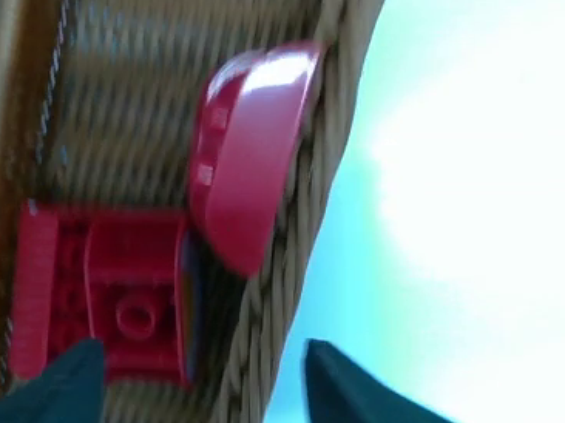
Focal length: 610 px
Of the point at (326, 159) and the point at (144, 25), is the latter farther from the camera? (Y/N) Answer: Y
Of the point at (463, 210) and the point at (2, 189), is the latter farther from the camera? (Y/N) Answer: N
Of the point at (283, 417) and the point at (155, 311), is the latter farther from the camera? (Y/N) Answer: N
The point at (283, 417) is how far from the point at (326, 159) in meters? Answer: As the crow flies, the point at (326, 159) to the point at (283, 417) is 0.121 m.
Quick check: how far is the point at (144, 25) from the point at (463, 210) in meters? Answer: Measured point to point, the point at (144, 25) and the point at (463, 210) are 0.136 m apart.
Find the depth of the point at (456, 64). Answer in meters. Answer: The scene depth at the point at (456, 64) is 0.228 m.
